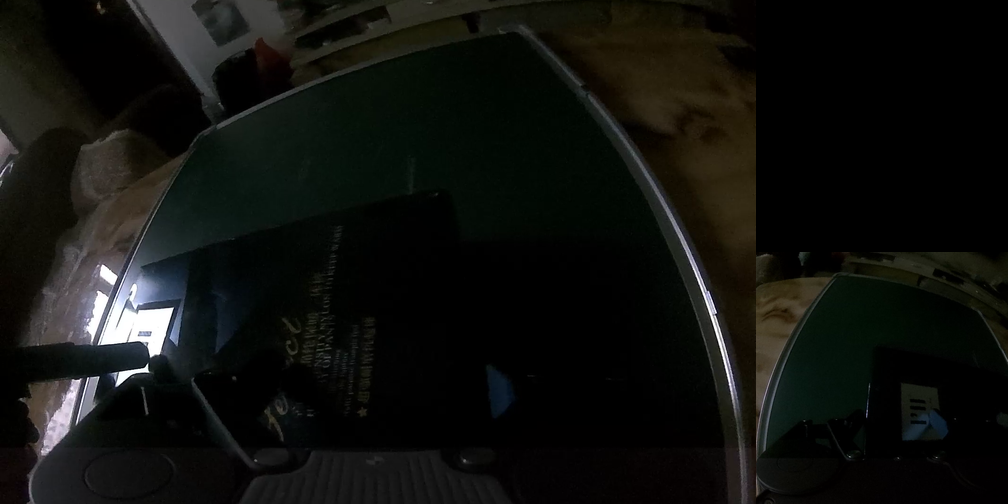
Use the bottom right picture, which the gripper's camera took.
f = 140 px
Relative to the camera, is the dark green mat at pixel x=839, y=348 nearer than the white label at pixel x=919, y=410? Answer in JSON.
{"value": false}
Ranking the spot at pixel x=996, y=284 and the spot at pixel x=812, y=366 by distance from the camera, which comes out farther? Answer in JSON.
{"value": "spot at pixel x=996, y=284"}
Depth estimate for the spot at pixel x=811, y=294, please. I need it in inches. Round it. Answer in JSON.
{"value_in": 12}
